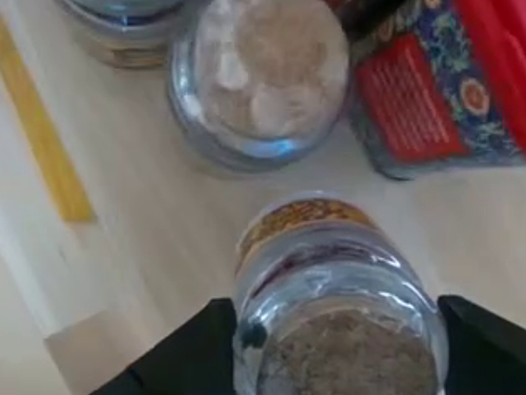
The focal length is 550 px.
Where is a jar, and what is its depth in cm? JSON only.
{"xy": [339, 342], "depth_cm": 8.8}
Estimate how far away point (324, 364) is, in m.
0.088
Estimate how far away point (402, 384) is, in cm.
8.9
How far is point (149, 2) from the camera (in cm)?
10.6
